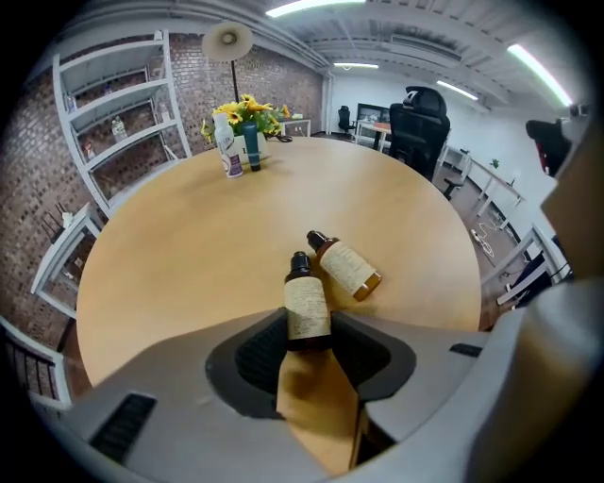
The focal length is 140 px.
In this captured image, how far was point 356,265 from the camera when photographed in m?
0.11

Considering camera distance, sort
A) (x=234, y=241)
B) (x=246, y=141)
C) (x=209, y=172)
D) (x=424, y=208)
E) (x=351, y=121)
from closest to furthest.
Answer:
(x=234, y=241)
(x=424, y=208)
(x=246, y=141)
(x=209, y=172)
(x=351, y=121)

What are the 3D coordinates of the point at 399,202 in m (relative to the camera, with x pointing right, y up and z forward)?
(0.179, 0.069, 0.237)

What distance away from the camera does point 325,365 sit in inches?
3.39

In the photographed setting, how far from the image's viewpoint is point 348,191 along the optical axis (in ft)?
0.83

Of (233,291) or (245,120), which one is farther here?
(245,120)

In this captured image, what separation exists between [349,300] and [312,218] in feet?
0.39

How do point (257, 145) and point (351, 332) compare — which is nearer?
point (351, 332)

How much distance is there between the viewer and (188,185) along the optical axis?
0.30m

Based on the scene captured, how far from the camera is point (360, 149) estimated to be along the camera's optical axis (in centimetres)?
50.1

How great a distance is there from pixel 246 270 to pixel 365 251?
0.14m

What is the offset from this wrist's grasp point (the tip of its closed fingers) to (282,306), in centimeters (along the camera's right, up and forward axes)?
(-2.8, -0.7, 0.9)

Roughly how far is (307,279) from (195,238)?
0.570 ft

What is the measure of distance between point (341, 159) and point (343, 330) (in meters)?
0.44

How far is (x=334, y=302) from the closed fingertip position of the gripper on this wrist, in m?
0.02

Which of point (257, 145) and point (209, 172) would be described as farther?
point (209, 172)

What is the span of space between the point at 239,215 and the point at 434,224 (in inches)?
12.85

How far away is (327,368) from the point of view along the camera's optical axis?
0.09 meters

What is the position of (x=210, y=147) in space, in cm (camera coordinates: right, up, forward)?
(-151.8, 146.3, 180.3)

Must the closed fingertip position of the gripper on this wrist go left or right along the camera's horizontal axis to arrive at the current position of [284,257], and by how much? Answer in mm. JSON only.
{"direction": "left", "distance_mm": 31}

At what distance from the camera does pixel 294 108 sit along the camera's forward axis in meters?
3.12

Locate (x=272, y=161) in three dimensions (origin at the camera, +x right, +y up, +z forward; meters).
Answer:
(-0.094, 0.219, 0.370)

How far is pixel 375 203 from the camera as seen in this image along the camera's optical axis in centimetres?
23.0

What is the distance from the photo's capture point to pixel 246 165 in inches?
14.05

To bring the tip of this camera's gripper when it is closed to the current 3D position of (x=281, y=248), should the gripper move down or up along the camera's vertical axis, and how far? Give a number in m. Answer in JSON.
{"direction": "up", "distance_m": 0.042}

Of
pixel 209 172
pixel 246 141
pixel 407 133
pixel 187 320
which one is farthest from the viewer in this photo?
pixel 407 133

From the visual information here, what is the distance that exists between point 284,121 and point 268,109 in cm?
248.3
